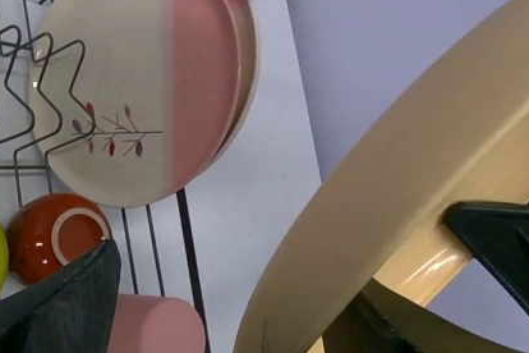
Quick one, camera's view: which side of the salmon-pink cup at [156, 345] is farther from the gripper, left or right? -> left
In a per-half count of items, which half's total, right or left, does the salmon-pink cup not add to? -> right
